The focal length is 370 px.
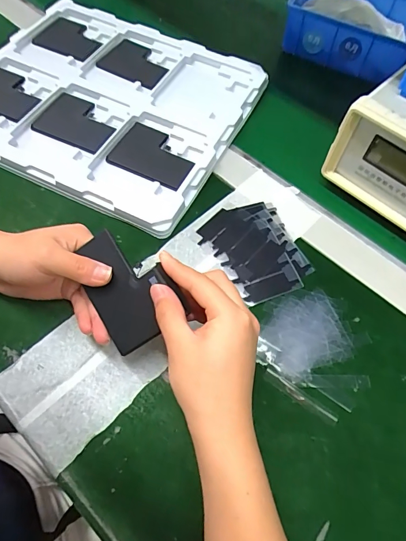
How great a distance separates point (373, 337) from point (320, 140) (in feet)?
0.868

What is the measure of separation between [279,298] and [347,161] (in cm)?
16.4

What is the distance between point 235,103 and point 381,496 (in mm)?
420

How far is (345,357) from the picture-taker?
32.6cm

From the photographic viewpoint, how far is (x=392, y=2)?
0.552 m

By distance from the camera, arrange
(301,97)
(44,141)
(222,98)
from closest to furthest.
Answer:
1. (44,141)
2. (222,98)
3. (301,97)

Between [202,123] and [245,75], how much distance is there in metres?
0.110

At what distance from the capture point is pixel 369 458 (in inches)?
11.27

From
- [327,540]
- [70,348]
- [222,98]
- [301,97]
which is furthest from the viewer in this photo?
[301,97]

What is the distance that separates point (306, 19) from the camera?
1.599ft

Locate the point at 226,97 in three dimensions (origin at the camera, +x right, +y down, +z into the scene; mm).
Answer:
(29, -215, 466)

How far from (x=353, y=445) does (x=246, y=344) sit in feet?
0.440

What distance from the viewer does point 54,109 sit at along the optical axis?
17.15 inches

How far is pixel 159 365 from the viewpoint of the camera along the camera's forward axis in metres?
0.312

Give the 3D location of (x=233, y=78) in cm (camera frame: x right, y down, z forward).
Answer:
(3.9, -24.9, 48.4)

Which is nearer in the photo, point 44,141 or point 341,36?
point 44,141

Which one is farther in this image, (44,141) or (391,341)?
(44,141)

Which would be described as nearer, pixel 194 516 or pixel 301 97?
pixel 194 516

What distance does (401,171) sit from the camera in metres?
0.353

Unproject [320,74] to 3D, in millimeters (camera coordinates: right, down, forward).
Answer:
(170, -282, 539)

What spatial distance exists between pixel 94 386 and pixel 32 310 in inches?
3.42

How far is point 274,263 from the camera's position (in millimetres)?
364

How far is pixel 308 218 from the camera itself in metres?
0.397
